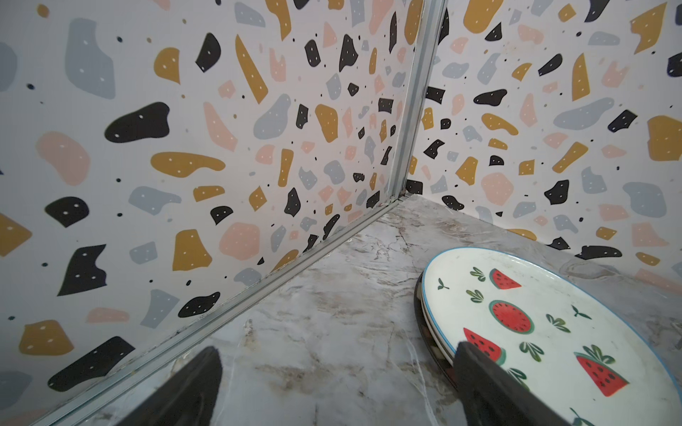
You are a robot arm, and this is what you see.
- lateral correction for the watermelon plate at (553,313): right
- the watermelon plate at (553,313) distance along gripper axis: 127 mm
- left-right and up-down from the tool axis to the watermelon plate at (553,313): 239 mm to the right; 110 mm down
